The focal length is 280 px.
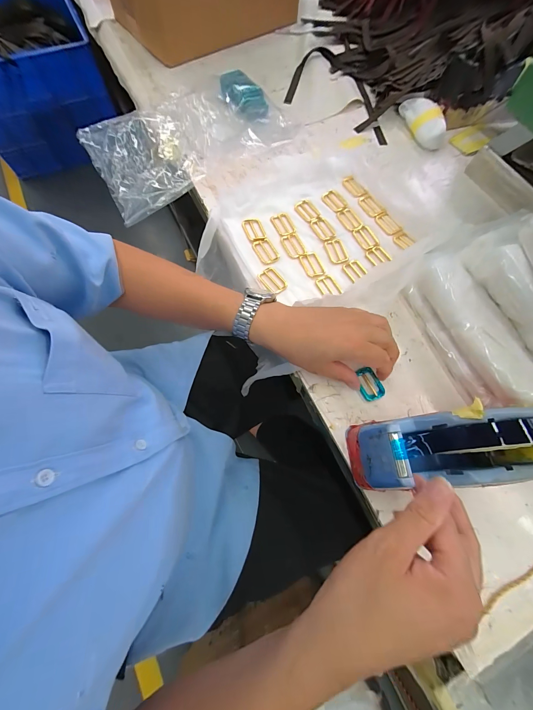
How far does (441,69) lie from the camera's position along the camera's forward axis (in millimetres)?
546

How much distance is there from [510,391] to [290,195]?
0.423 meters

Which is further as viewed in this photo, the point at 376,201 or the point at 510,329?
the point at 376,201

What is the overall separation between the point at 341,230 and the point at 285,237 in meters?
0.095

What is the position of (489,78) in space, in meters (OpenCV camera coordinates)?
(0.402, -0.499, 0.501)

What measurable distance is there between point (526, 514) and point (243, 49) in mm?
1037

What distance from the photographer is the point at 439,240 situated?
379mm

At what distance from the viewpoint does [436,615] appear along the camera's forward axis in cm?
16.8

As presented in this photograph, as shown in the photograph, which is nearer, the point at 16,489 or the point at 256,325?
the point at 16,489

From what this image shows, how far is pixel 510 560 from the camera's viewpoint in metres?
0.305

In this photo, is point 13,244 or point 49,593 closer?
point 49,593

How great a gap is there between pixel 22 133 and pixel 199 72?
1363mm

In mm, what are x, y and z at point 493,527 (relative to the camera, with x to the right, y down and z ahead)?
(262, 199, 320)

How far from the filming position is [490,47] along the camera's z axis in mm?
500

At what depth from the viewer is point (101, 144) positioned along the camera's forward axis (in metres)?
0.524

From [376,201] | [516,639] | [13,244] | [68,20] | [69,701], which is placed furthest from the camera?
[68,20]

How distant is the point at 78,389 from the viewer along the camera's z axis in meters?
0.215

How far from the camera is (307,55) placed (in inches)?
24.04

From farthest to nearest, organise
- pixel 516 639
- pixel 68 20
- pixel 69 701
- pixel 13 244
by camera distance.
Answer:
1. pixel 68 20
2. pixel 516 639
3. pixel 13 244
4. pixel 69 701

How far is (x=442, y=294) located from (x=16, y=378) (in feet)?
1.404

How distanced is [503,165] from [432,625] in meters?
0.642

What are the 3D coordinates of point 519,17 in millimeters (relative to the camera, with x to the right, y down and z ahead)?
(459, -614, 505)

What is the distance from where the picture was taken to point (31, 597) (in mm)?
156
